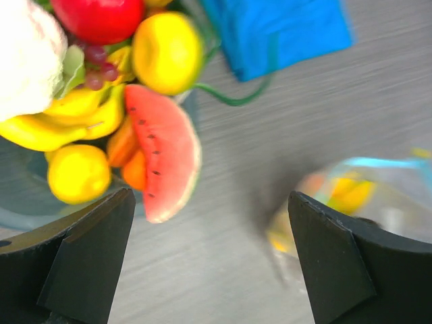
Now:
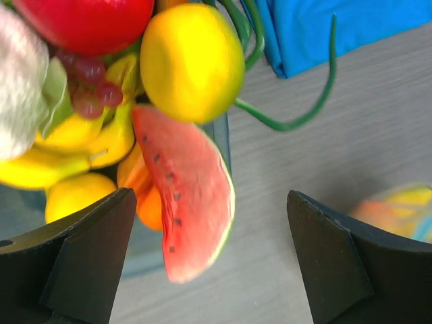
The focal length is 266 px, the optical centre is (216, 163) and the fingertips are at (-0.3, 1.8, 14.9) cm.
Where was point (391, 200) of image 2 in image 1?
[332, 177]
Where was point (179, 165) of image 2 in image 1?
[159, 129]
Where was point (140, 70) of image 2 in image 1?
[131, 59]
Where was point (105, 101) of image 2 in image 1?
[106, 76]
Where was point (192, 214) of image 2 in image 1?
[167, 166]
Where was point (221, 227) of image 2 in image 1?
[189, 175]
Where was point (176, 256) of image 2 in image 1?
[154, 201]
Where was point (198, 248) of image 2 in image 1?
[171, 193]
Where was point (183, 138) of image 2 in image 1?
[162, 108]
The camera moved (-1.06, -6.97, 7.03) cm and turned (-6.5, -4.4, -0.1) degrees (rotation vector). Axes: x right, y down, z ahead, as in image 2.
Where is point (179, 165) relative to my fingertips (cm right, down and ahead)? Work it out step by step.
In image 1: (159, 129)
Lens distortion: small
Without the rotation = (159, 129) rotated by (6.5, 4.4, 0.1) degrees = (179, 98)
Disparity in y = 98 - 165 = -67 px
Pixels from centre = 98 - 163 = -65 px
Depth = (focal length × move down - pixels from centre × move ahead) / disparity = (266 × (-6.97) - (-65) × 7.03) / (-67) = (-1854.02 - (-456.95)) / (-67) = -1397.07 / (-67) = 20.9 cm
Right of the camera = (x - centre x) × depth / focal length = (179 - 216) × 20.9 / 266 = -2.9 cm
Down from the camera = (y - centre y) × depth / focal length = (165 - 163) × 20.9 / 266 = 0.2 cm
From the fingertips = (right, down, depth) - fingertips = (-2.9, 0.2, 20.9) - (-0.3, 1.8, 14.9) = (-2.6, -1.6, 6.0) cm
Would the fingertips close on that exact spot? no
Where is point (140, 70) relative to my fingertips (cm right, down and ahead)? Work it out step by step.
In image 1: (131, 59)
Lens distortion: small
Without the rotation = (131, 59) rotated by (6.5, 4.4, 0.1) degrees = (149, 25)
Disparity in y = 25 - 70 = -45 px
Pixels from centre = 25 - 163 = -138 px
Depth = (focal length × move down - pixels from centre × move ahead) / disparity = (266 × (-6.97) - (-138) × 7.03) / (-45) = (-1854.02 - (-970.14)) / (-45) = -883.88 / (-45) = 19.6 cm
Right of the camera = (x - centre x) × depth / focal length = (140 - 216) × 19.6 / 266 = -5.6 cm
Down from the camera = (y - centre y) × depth / focal length = (70 - 163) × 19.6 / 266 = -6.9 cm
From the fingertips = (right, down, depth) - fingertips = (-5.6, -6.9, 19.6) - (-0.3, 1.8, 14.9) = (-5.3, -8.7, 4.7) cm
Would the fingertips close on that exact spot? no
